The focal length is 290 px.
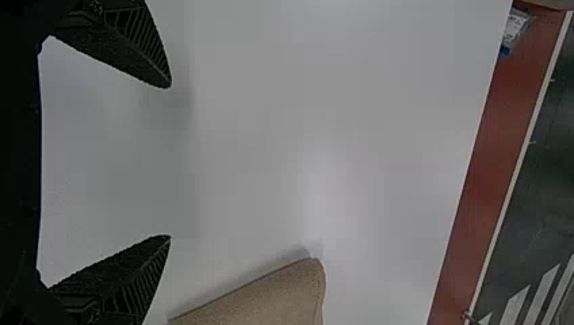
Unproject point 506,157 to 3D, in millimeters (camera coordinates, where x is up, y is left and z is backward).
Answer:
(28, -1782, -2353)

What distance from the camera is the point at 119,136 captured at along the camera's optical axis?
212 millimetres

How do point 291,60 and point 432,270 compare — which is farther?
point 432,270

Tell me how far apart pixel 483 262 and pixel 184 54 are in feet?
11.030

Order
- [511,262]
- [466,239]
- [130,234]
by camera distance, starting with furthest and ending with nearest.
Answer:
[511,262] → [466,239] → [130,234]

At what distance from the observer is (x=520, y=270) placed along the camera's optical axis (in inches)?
131.15

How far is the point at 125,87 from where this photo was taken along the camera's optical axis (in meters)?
0.204

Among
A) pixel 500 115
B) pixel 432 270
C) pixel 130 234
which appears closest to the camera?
pixel 130 234

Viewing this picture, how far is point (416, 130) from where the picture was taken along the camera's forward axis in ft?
1.241

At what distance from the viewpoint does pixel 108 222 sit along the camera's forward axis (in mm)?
227

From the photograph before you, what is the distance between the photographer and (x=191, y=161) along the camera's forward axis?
244mm

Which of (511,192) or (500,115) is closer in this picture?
(500,115)

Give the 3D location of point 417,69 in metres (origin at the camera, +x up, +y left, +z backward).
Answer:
(0.108, -0.154, -0.344)

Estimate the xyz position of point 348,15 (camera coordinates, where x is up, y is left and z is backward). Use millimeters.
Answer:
(137, -58, -275)

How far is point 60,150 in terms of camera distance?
19.6cm

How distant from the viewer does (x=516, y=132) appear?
2.299m

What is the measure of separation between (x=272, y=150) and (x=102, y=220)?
0.495 feet

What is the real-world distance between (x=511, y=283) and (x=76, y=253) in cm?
433.7

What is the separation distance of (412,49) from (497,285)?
3803 mm

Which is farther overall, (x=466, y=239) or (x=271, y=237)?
(x=466, y=239)

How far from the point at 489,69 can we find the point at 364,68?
0.241m

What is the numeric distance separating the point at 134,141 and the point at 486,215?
2.958 metres

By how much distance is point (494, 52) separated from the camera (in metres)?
0.410
